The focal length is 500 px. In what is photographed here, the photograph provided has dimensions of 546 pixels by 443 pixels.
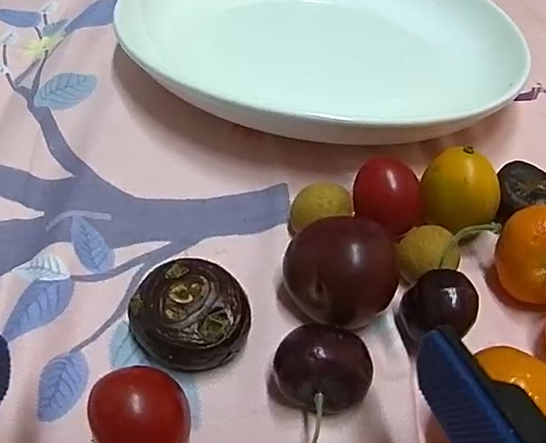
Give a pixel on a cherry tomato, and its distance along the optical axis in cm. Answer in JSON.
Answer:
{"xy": [140, 419], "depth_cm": 12.8}

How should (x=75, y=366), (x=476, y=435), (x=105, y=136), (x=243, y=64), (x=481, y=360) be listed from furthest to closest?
(x=243, y=64), (x=105, y=136), (x=75, y=366), (x=481, y=360), (x=476, y=435)

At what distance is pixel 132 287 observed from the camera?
0.18 m

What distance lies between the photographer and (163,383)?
0.14 m

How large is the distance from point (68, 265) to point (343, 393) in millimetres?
116

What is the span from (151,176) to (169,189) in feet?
0.04

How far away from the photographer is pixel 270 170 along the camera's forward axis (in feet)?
0.76

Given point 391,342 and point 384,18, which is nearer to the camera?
point 391,342

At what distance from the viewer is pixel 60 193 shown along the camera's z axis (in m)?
0.21

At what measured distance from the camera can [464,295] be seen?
0.531ft

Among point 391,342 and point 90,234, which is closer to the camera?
point 391,342

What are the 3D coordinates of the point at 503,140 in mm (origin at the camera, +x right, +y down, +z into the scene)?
(132, -43, 261)

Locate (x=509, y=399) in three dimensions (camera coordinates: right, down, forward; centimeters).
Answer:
(4.6, 3.4, 8.5)

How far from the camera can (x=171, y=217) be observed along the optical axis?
0.21 m

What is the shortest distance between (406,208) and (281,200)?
5.5 centimetres

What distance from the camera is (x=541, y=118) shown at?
277 mm

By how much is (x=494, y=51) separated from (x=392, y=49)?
69mm

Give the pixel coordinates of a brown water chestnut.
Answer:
(188, 315)

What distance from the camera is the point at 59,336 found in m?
0.17

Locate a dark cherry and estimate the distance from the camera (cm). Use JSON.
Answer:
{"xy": [324, 369], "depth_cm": 14.3}
